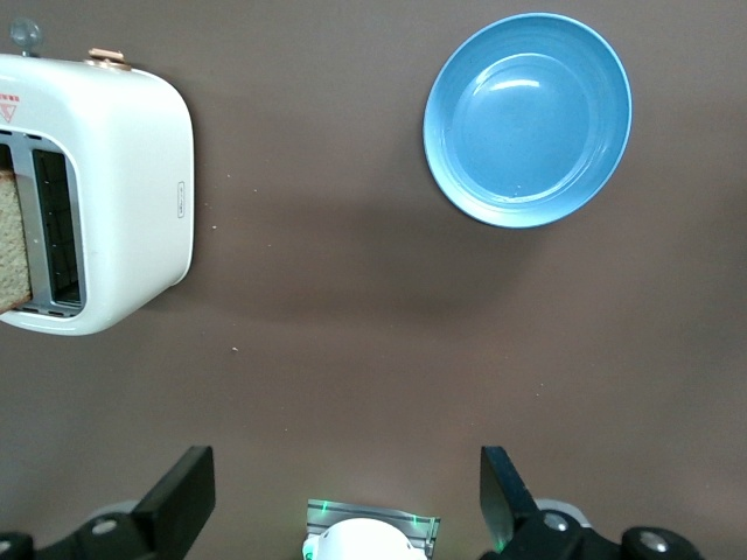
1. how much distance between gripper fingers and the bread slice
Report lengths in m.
Roughly 0.352 m.
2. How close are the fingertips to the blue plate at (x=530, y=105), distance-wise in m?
The fingertips are 0.407 m from the blue plate.
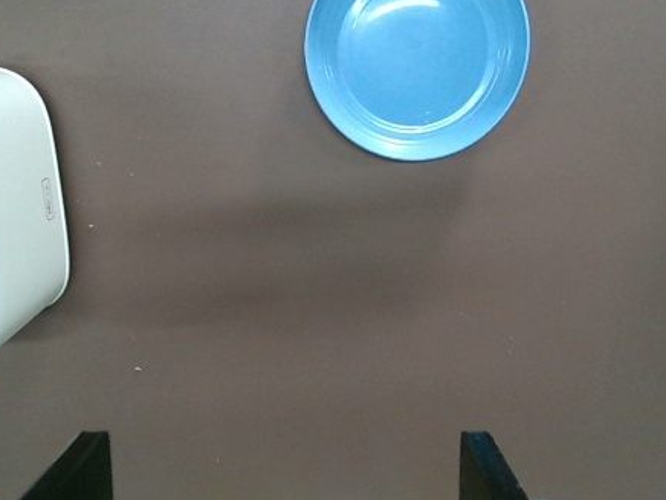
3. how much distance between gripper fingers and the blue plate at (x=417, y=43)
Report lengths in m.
Roughly 0.443 m.
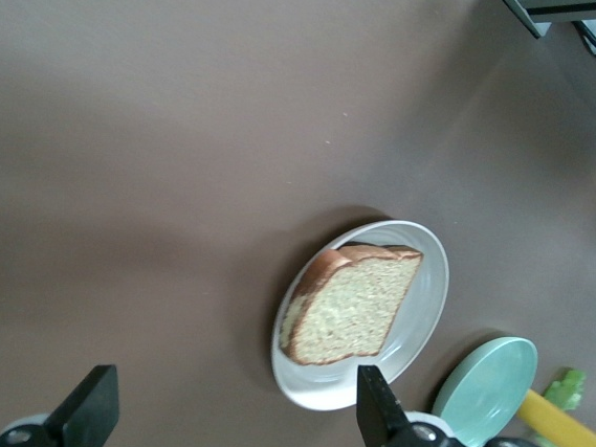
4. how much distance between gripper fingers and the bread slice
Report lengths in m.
Roughly 0.179 m.
